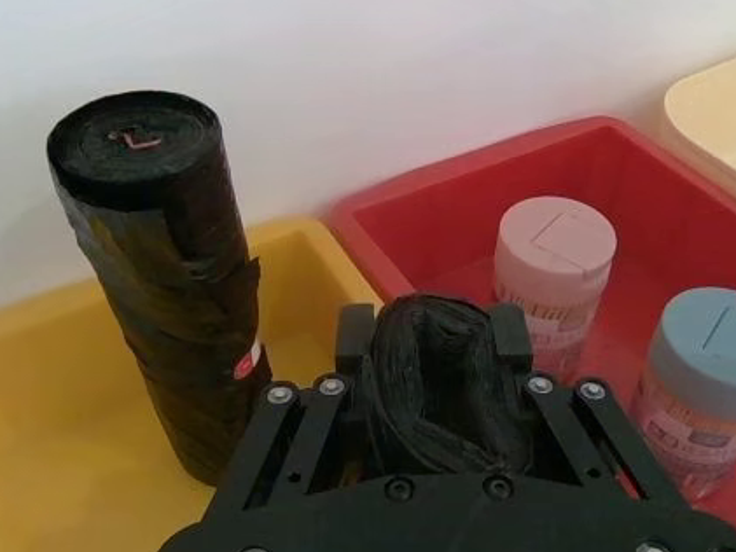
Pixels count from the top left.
1. From this vantage point, how far off is the spot at column 208, row 437? Reply in plain English.
The depth of the spot at column 208, row 437 is 27.3 cm.
2. Depth ordering question: the spot at column 553, row 353 in front of the spot at column 284, row 432 relative to the camera? Answer yes or no.
no
3. For my depth test, please say which of the spot at column 710, row 276 and the spot at column 91, row 212 is the farther object. Reply in plain English.
As for the spot at column 710, row 276 and the spot at column 91, row 212, the farther away is the spot at column 710, row 276.
4. What's the camera depth reading for the spot at column 668, row 142? Reply in plain English.
The depth of the spot at column 668, row 142 is 38.1 cm.
